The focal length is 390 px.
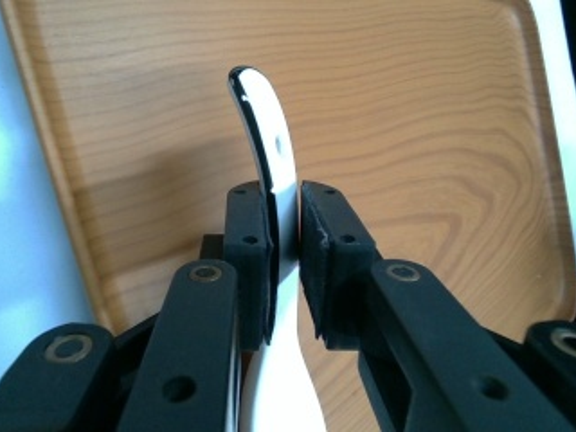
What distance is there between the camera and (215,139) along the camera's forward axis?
124mm

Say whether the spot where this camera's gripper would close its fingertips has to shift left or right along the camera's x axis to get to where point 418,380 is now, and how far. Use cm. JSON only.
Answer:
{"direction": "right", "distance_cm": 1.8}

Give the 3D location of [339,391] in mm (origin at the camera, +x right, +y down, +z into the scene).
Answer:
(20, 69, 156)

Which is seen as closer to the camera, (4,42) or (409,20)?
(4,42)

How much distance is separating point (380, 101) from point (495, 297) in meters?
0.158

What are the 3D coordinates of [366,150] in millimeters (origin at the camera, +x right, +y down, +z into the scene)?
(34, -29, 178)

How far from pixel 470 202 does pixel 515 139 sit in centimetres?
9.9

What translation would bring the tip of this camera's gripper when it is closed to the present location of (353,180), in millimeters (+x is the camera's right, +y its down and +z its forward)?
(27, -17, 59)

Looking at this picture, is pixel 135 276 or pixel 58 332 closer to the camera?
pixel 58 332

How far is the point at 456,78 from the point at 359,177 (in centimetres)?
12.2

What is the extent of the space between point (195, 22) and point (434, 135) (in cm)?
15.0

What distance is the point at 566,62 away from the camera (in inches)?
17.34

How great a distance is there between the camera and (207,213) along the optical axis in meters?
0.121

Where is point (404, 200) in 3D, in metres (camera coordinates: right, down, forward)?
(0.056, -0.007, 0.196)

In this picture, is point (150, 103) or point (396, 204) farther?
point (396, 204)

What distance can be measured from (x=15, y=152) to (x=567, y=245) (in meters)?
0.414

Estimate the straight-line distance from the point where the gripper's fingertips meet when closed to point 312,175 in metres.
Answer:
0.046

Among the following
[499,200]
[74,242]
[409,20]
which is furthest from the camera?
[499,200]

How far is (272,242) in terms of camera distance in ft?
0.312

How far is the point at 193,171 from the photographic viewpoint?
11.8 centimetres

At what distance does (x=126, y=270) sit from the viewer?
102 mm

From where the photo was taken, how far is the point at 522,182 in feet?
1.020

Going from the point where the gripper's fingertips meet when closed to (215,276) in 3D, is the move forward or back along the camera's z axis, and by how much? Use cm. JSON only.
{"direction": "back", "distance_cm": 4.1}

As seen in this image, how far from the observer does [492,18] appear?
0.295 m

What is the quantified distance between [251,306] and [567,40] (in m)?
0.564

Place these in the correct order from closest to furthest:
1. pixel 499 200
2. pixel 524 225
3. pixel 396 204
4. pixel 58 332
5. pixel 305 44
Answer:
pixel 58 332, pixel 305 44, pixel 396 204, pixel 499 200, pixel 524 225

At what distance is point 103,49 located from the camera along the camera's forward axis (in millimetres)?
102
